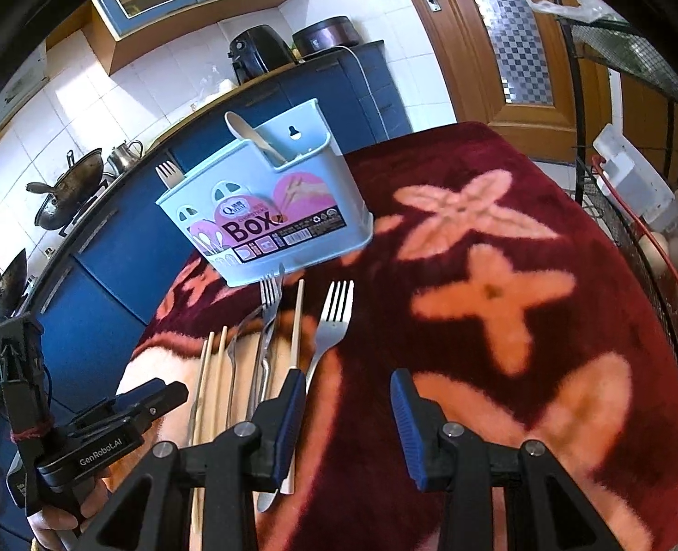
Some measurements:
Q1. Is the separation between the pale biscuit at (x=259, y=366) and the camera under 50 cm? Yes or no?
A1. I can't spot any pale biscuit.

Q2. Point to the light blue utensil box, then give the depth in cm.
A2. (x=272, y=215), 24.9 cm

Q3. Quick one: the kettle at (x=124, y=153) nearer the lens than the spot at pixel (x=305, y=523)? Yes or no?
A3. No.

